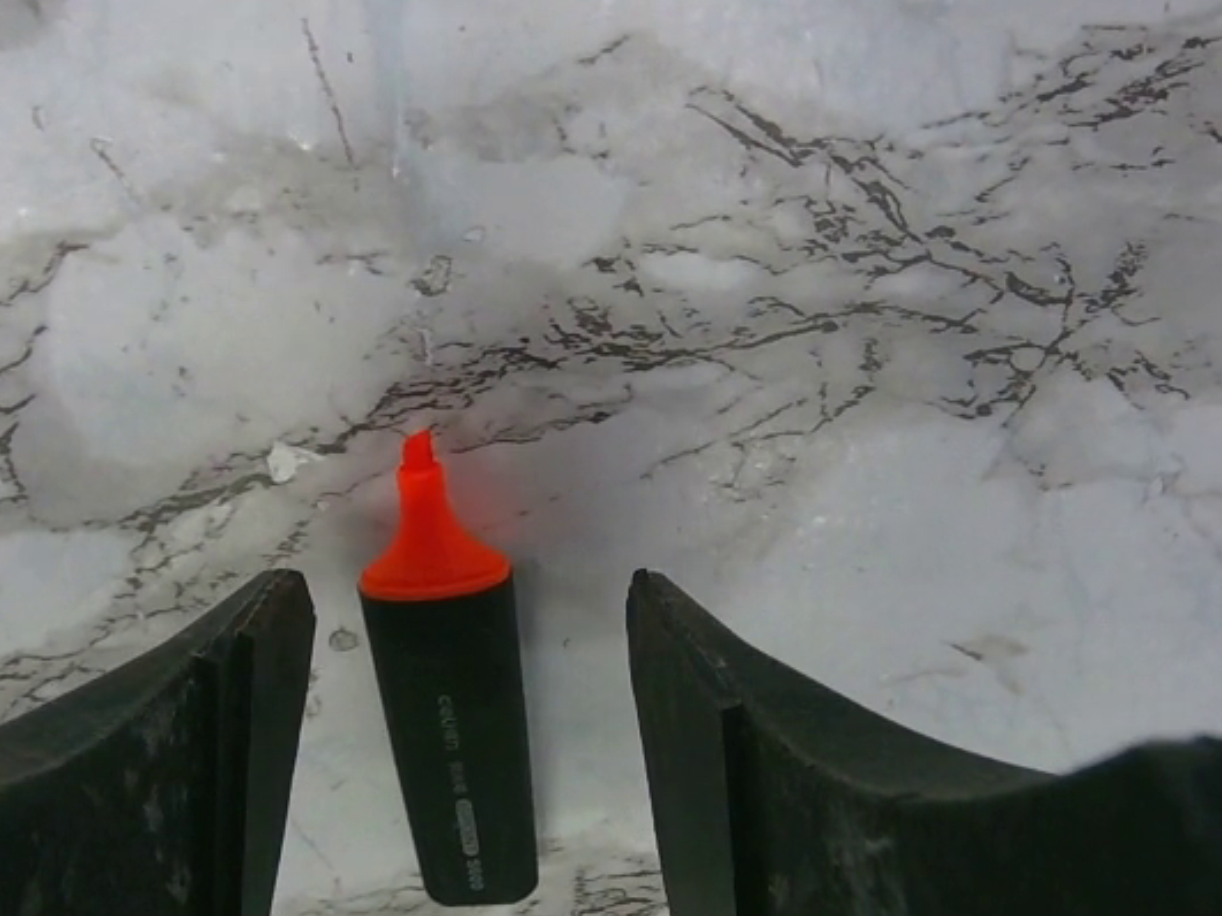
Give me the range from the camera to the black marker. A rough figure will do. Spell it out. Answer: Six inches.
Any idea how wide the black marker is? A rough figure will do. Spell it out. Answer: One inch.
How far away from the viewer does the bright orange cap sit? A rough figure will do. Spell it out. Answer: Six inches.
